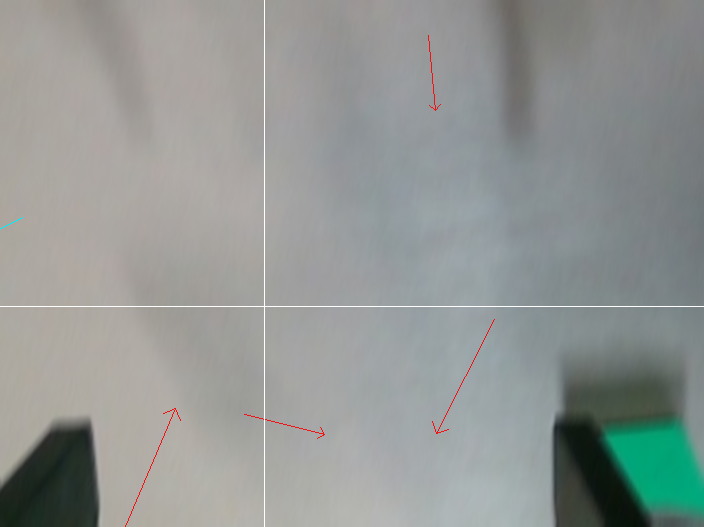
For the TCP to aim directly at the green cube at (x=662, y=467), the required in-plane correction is 9.0 centimetres right and 3.3 centimetres down.
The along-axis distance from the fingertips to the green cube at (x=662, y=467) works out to 4.4 centimetres.
